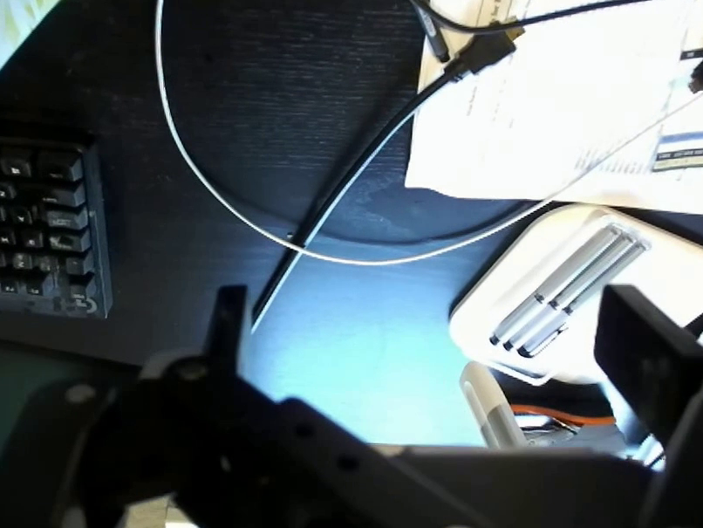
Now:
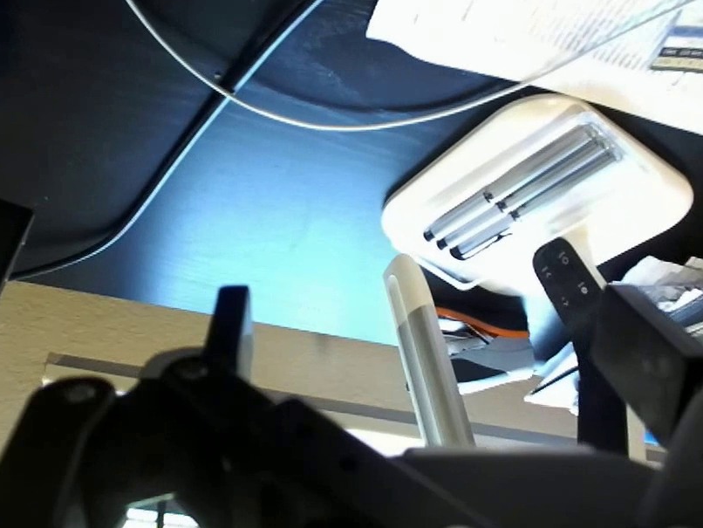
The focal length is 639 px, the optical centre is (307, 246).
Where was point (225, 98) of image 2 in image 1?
[298, 252]
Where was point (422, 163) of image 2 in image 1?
[475, 278]
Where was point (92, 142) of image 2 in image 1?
[193, 304]
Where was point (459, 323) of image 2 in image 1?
[543, 417]
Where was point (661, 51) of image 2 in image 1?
[657, 156]
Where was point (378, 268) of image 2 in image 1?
[453, 376]
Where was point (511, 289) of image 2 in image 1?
[585, 377]
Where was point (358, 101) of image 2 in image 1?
[409, 236]
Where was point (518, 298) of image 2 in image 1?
[595, 386]
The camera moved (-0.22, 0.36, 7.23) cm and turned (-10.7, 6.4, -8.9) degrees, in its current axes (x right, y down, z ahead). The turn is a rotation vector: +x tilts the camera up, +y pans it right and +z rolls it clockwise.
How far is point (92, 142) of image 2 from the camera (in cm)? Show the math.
Same point in image 1: (193, 304)
Lens distortion: small
With the camera's turn undone = (193, 304) rotated by (10.7, -6.4, 8.9) degrees = (119, 160)
Disparity in x = 119 - 92 = 27 px
Pixels from centre = 119 - 307 = -188 px
Depth = (focal length * move right - pixels from centre * move ahead) / disparity = (639 * (-0.22) - (-188) * 7.23) / 27 = (-140.58 - (-1359.24)) / 27 = 1218.66 / 27 = 45.1 cm
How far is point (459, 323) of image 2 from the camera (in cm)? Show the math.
Same point in image 1: (543, 417)
Lens distortion: small
With the camera's turn undone = (543, 417) rotated by (10.7, -6.4, 8.9) degrees = (440, 317)
Disparity in x = 440 - 459 = -19 px
Pixels from centre = 440 - 307 = 133 px
Depth = (focal length * move right - pixels from centre * move ahead) / disparity = (639 * (-0.22) - 133 * 7.23) / (-19) = (-140.58 - 961.59) / (-19) = -1102.17 / (-19) = 58.0 cm
